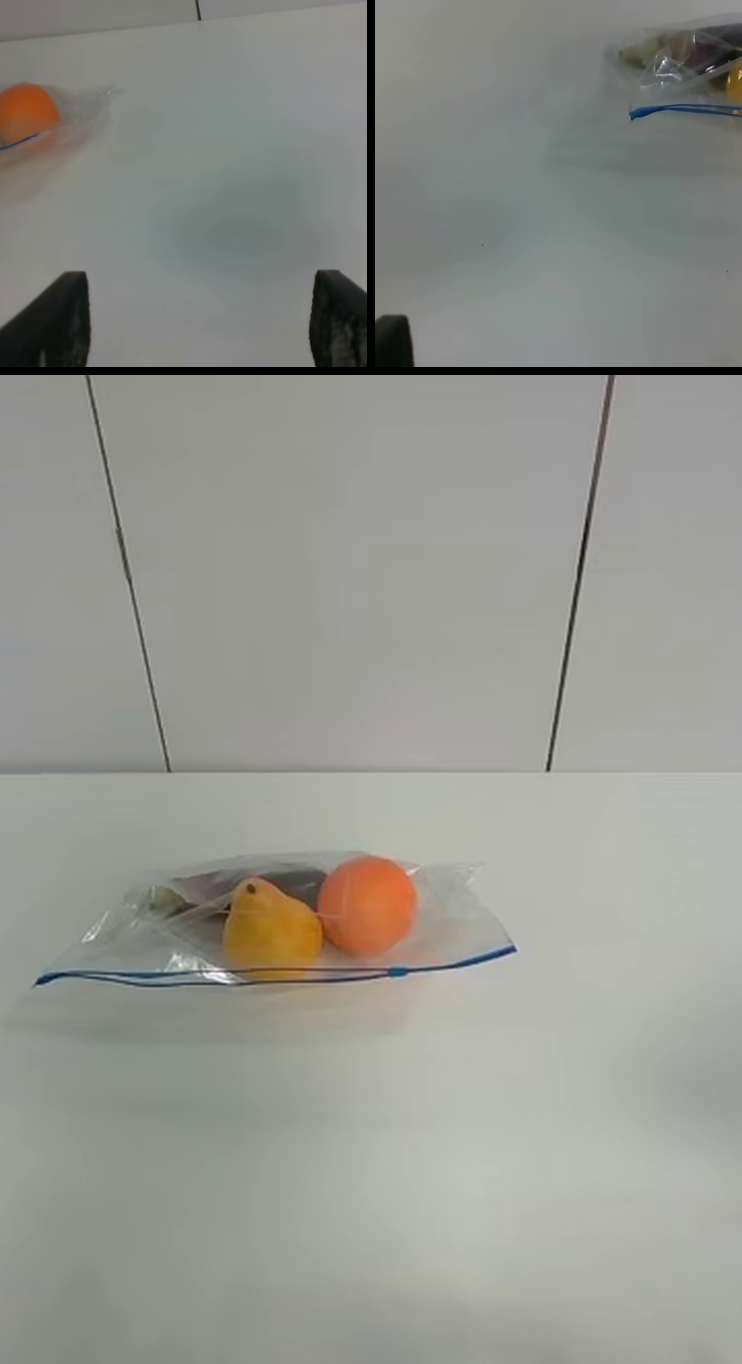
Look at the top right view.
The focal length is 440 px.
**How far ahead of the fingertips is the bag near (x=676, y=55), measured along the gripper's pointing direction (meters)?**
Around 0.324 m to go.

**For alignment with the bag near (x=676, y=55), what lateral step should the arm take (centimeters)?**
I'd say 9.8 cm right.

